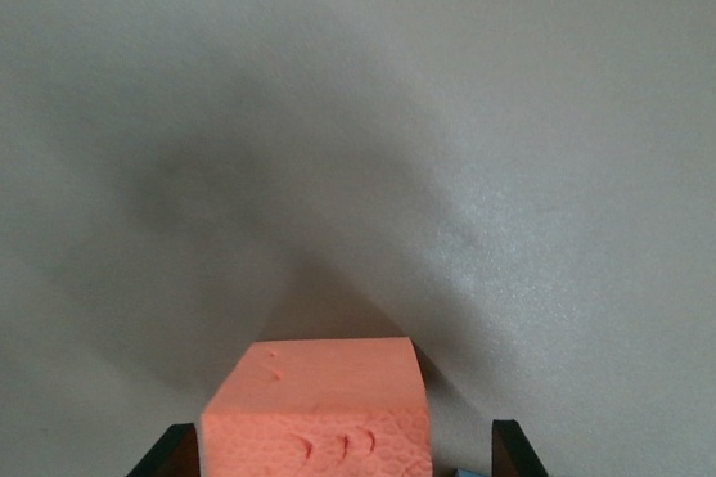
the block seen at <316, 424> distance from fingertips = 4.6 centimetres
